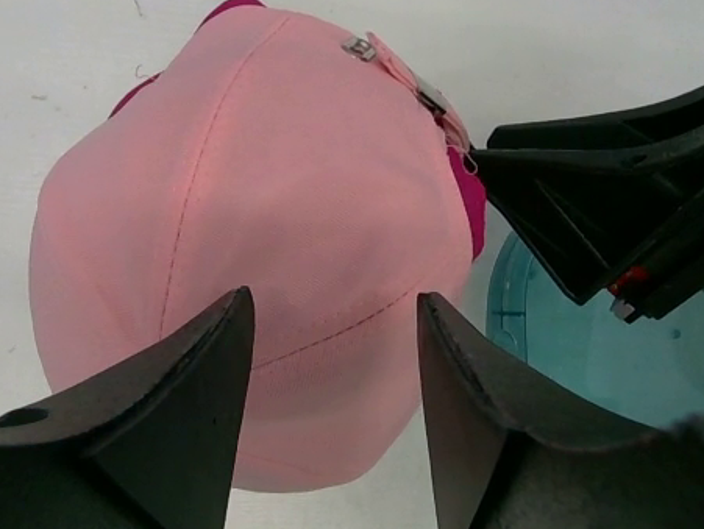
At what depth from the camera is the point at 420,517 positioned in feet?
1.454

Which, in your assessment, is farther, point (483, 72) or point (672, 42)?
point (672, 42)

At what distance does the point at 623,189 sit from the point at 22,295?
35.0cm

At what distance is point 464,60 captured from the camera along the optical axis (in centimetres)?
44.4

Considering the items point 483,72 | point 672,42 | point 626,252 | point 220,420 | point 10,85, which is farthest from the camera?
point 672,42

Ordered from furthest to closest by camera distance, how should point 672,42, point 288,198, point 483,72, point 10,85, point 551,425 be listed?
point 672,42, point 483,72, point 10,85, point 288,198, point 551,425

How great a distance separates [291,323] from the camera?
171 millimetres

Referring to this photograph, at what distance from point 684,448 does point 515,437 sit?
0.100ft

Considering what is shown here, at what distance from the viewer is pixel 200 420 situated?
0.101 m

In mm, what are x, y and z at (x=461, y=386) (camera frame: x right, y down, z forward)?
(16, 17, 89)

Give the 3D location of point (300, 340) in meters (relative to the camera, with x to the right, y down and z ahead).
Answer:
(-0.014, 0.021, 0.173)

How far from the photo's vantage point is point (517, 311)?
369mm

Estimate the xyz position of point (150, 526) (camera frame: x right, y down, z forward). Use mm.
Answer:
(-25, 33, 79)

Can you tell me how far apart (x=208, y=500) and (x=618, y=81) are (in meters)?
0.471

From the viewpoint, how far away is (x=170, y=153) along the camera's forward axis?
16.6cm

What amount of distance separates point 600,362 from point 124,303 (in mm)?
399

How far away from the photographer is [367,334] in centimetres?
18.0

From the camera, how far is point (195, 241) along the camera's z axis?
0.529 ft

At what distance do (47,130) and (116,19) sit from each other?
3.34 inches

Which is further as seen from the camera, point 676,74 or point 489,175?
point 676,74

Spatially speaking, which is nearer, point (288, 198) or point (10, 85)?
point (288, 198)

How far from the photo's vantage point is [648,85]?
1.565ft

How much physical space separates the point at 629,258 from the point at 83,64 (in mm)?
345
